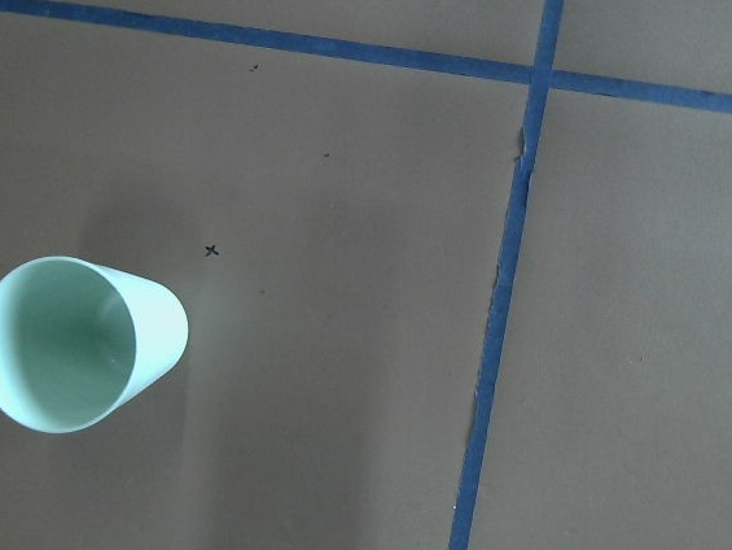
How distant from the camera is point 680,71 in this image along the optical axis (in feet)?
1.05

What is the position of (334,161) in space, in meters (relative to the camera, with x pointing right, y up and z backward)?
(-0.017, 0.063, -0.335)

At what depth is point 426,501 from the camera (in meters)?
0.33

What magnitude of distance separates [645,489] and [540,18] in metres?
0.26

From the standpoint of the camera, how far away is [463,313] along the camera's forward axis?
1.079 feet

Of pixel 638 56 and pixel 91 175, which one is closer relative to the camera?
pixel 638 56

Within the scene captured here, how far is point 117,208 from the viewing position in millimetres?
346

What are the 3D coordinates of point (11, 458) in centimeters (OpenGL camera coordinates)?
(-20.7, -10.7, -35.0)

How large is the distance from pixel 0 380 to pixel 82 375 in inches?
1.98

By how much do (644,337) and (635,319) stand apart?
0.01m

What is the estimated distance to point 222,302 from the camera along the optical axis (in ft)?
1.12

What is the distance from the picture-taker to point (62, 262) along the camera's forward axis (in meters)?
0.27

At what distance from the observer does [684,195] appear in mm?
319

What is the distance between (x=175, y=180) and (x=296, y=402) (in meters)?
0.14

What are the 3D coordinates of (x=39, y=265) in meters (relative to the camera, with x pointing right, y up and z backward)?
(-0.143, 0.004, -0.264)

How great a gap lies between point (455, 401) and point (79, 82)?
28.1cm

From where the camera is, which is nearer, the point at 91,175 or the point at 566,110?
the point at 566,110

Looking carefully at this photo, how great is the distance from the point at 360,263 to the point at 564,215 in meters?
0.11

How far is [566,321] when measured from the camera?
1.063 feet

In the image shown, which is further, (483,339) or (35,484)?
(35,484)

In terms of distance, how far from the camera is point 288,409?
337 millimetres
